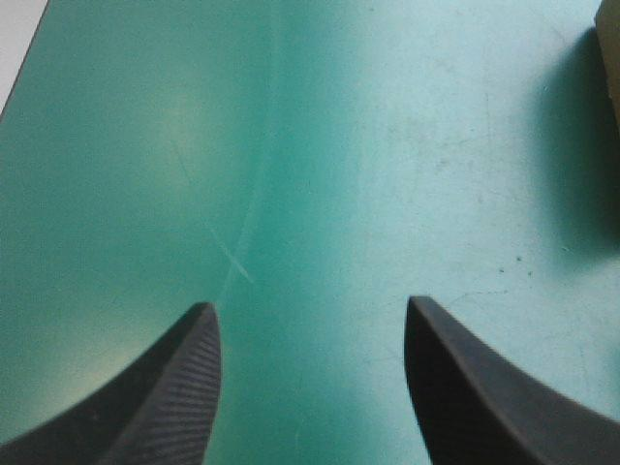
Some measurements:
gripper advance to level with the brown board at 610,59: 25 cm
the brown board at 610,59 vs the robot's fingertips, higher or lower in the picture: higher
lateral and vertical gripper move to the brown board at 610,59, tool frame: 21 cm to the right, 5 cm up
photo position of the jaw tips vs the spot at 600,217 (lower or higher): lower
